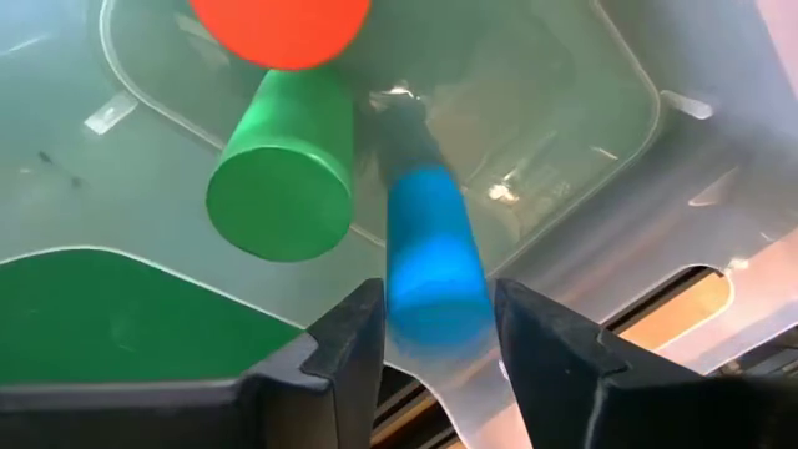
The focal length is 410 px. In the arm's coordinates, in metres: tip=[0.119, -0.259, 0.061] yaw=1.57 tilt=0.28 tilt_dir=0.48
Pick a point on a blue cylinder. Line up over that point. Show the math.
Blue cylinder: pixel (429, 270)
Spot straight below the gripper: (447, 296)
Error right in the picture ≈ -0.005 m
Error up in the picture ≈ 0.009 m
Picture right, in the arm's axes = (cos(yaw), sin(yaw)) = (cos(1.57), sin(1.57)) = (0.001, 1.000)
Picture up, in the arm's axes = (-sin(yaw), cos(yaw)) = (-1.000, 0.001)
Move = error right · picture right + error up · picture up = -0.005 · (0.001, 1.000) + 0.009 · (-1.000, 0.001) = (-0.009, -0.005) m
New position = tip + move = (0.119, -0.259) + (-0.009, -0.005) = (0.110, -0.264) m
Distance to move = √((-0.009)² + (-0.005)²) = 0.010 m
Lined up before moving (within 0.02 m)? 0.010 < 0.02, so yes
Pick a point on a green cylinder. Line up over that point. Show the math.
Green cylinder: pixel (286, 168)
Spot straight below the gripper: (447, 296)
Error right in the picture ≈ -0.036 m
Error up in the picture ≈ 0.040 m
Picture right, in the arm's axes = (cos(yaw), sin(yaw)) = (cos(1.57), sin(1.57)) = (0.001, 1.000)
Picture up, in the arm's axes = (-sin(yaw), cos(yaw)) = (-1.000, 0.001)
Move = error right · picture right + error up · picture up = -0.036 · (0.001, 1.000) + 0.040 · (-1.000, 0.001) = (-0.040, -0.036) m
New position = tip + move = (0.119, -0.259) + (-0.040, -0.036) = (0.079, -0.295) m
Distance to move = √((-0.040)² + (-0.036)²) = 0.054 m
Lined up before moving (within 0.02 m)? 0.054 ≥ 0.02, so no
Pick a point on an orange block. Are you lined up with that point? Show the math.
Orange block: pixel (286, 29)
Spot straight below the gripper: (447, 296)
Error right in the picture ≈ -0.032 m
Error up in the picture ≈ 0.066 m
Picture right, in the arm's axes = (cos(yaw), sin(yaw)) = (cos(1.57), sin(1.57)) = (0.001, 1.000)
Picture up, in the arm's axes = (-sin(yaw), cos(yaw)) = (-1.000, 0.001)
Move = error right · picture right + error up · picture up = -0.032 · (0.001, 1.000) + 0.066 · (-1.000, 0.001) = (-0.066, -0.032) m
New position = tip + move = (0.119, -0.259) + (-0.066, -0.032) = (0.053, -0.291) m
Distance to move = √((-0.066)² + (-0.032)²) = 0.073 m
Lined up (within 0.02 m)? 0.073 ≥ 0.02, so no
